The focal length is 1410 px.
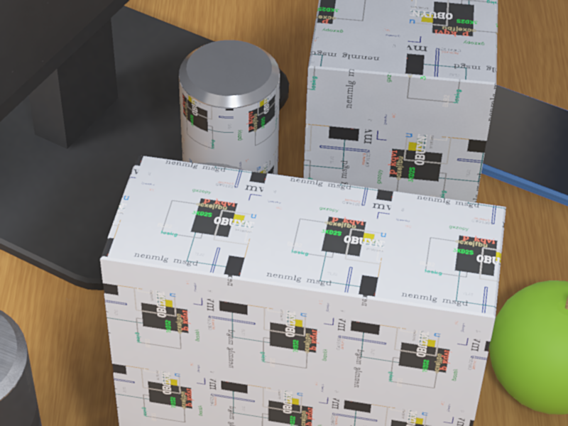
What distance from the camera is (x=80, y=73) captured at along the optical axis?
0.85m

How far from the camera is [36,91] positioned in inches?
33.40

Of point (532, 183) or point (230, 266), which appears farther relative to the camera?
point (532, 183)

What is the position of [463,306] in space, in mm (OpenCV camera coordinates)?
(69, 36, 537)

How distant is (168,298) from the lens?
0.56m

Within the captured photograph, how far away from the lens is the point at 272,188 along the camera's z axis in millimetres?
578

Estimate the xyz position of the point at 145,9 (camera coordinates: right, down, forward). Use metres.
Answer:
(-0.097, -0.142, 0.982)

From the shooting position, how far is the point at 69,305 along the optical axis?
31.42 inches

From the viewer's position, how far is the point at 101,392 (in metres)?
0.76

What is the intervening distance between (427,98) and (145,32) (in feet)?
1.05

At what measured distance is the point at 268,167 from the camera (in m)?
0.77

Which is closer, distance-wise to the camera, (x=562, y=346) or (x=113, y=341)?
(x=113, y=341)

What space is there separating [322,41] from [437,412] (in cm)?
20.2

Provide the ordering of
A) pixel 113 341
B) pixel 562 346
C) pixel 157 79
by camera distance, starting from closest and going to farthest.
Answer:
pixel 113 341 → pixel 562 346 → pixel 157 79

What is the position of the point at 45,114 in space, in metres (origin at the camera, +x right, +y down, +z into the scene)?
(-0.146, -0.060, 0.860)

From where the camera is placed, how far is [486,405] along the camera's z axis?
2.480ft

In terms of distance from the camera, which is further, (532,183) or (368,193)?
(532,183)

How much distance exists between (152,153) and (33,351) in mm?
158

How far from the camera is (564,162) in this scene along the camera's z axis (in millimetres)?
873

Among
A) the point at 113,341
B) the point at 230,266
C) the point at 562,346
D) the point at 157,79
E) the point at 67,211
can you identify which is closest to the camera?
the point at 230,266

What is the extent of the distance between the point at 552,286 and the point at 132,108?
30.7 centimetres

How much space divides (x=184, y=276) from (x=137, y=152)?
0.33 metres

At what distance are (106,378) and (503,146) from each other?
29.4 cm
